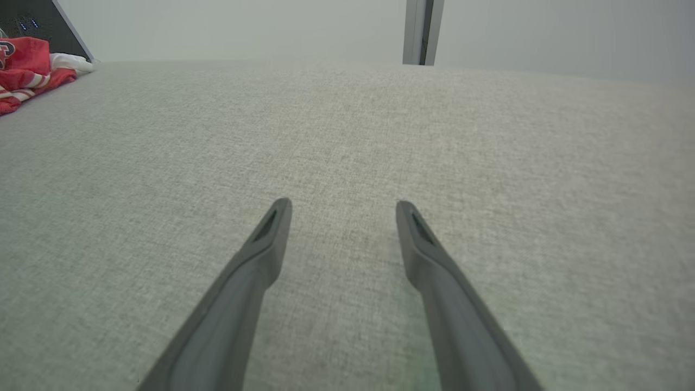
Operator: The surface at <204, 112> — depth? Reply in plain English.
Robot: It's roughly 20.3cm from the lens.
Operator: Can you see whether the grey post @ <423, 32> or the surface at <389, 104> is farther from the camera? Reply in plain English.
Robot: The grey post @ <423, 32> is farther.
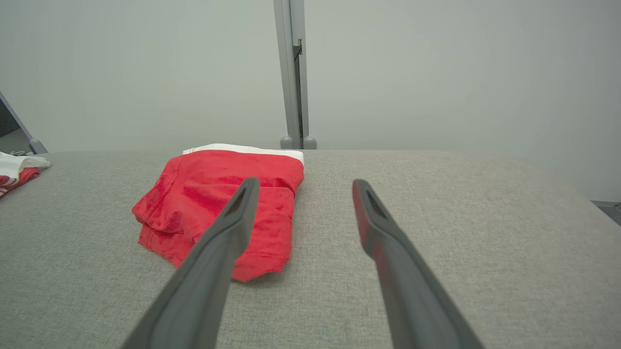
Operator: The surface at <78, 75> — depth? Reply in plain English.
Robot: It's roughly 65.3cm from the lens.
Operator: Can you see whether the surface at <400, 335> or the surface at <80, 47> is farther from the camera? Reply in plain English.
Robot: The surface at <80, 47> is farther.
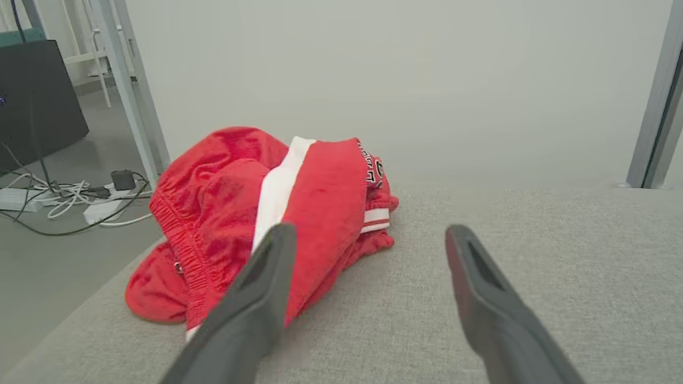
Operator: The dark box @ <9, 105> — depth? Reply in plain English.
Robot: It's roughly 164.0cm from the lens.
Operator: Can you see whether the garment @ <257, 211> or the surface at <526, 222> is farther from the camera? Reply in plain English.
Robot: The surface at <526, 222> is farther.
